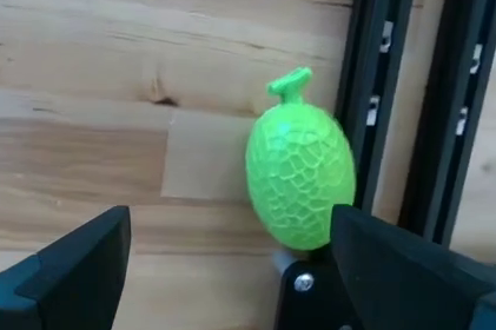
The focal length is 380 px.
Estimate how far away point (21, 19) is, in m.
0.172
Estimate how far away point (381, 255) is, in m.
0.082
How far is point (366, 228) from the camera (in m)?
0.088
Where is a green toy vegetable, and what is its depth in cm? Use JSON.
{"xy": [301, 164], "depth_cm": 15.9}
